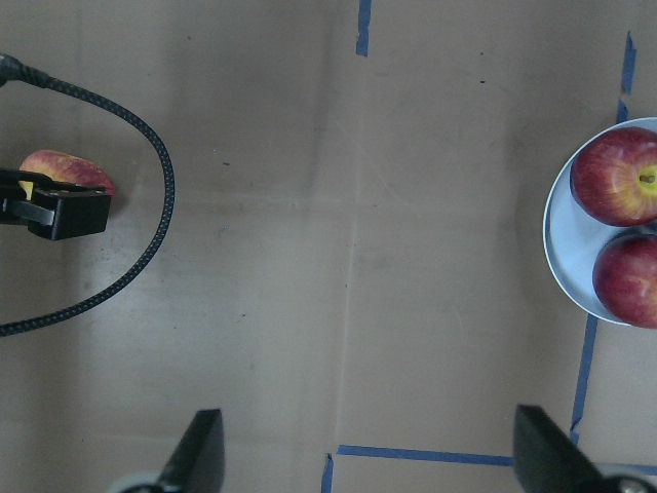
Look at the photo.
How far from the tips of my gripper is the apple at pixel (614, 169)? about 0.309 m
